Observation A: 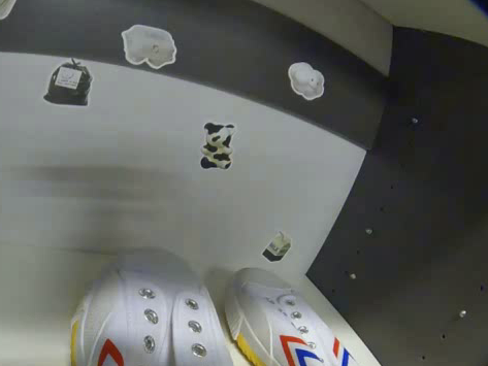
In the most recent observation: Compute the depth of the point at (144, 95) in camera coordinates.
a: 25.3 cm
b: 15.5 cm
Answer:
a: 25.3 cm
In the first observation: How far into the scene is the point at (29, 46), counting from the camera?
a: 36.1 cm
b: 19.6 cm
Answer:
b: 19.6 cm
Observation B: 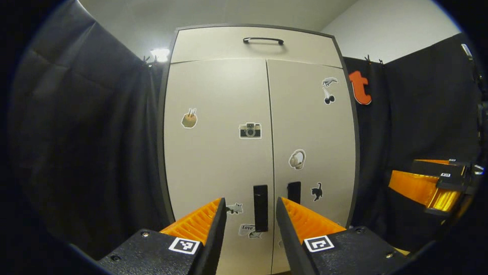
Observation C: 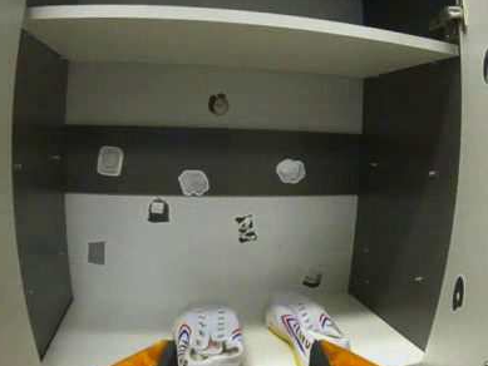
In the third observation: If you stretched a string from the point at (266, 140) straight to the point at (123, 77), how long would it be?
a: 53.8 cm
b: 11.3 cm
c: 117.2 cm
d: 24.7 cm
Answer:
d: 24.7 cm
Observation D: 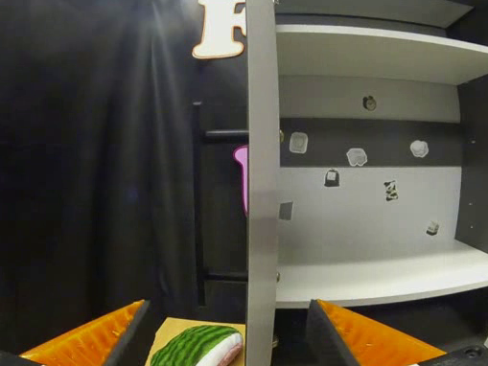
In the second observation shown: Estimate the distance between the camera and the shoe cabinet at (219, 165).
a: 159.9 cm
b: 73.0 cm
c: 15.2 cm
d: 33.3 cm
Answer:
d: 33.3 cm
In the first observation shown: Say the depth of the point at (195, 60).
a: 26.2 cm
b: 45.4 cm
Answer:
a: 26.2 cm
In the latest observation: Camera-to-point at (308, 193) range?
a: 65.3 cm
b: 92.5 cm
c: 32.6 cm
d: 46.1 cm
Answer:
a: 65.3 cm
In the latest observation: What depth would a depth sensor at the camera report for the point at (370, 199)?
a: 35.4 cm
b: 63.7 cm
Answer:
b: 63.7 cm
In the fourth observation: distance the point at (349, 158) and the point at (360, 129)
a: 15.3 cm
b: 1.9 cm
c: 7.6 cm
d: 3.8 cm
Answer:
c: 7.6 cm
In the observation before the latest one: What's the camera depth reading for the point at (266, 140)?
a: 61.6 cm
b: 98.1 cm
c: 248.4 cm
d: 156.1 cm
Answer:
a: 61.6 cm
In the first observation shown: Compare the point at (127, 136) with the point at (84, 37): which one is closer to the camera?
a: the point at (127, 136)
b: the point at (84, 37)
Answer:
b: the point at (84, 37)
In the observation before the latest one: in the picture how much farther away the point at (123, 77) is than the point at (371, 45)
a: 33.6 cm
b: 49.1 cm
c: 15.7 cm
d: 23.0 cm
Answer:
c: 15.7 cm
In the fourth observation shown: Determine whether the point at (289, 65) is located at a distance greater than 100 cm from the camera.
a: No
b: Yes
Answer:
a: No
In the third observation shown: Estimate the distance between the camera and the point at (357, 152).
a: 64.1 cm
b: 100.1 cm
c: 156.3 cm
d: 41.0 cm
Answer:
a: 64.1 cm
